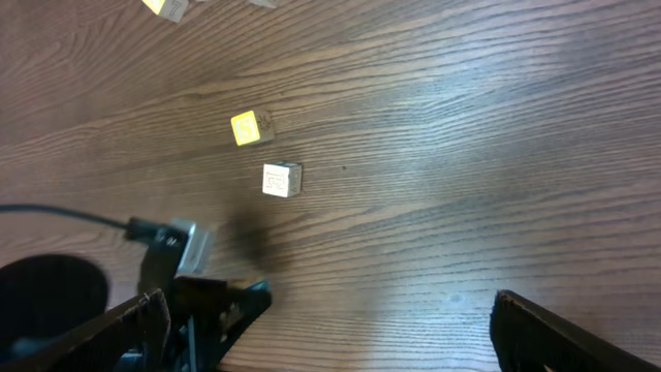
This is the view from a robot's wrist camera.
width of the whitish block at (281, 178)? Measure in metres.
about 0.039 metres
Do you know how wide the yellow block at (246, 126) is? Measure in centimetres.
about 4.2 centimetres
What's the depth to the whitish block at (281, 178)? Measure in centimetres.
about 33.4 centimetres
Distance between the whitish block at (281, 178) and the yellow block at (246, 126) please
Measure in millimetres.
about 65 millimetres
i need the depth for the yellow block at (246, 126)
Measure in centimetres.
about 34.1 centimetres
